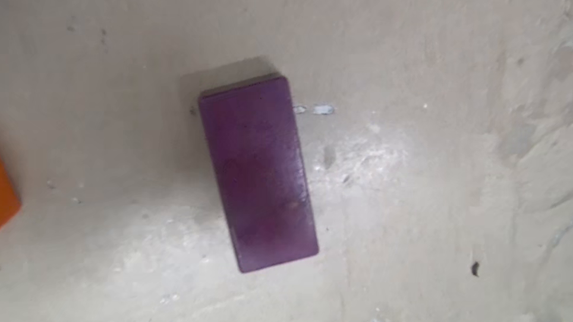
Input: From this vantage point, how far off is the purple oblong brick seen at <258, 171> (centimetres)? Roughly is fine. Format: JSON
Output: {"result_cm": 13}
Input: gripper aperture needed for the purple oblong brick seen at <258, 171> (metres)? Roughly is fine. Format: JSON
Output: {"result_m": 0.03}
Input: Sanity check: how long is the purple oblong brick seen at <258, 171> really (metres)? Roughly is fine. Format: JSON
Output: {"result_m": 0.06}
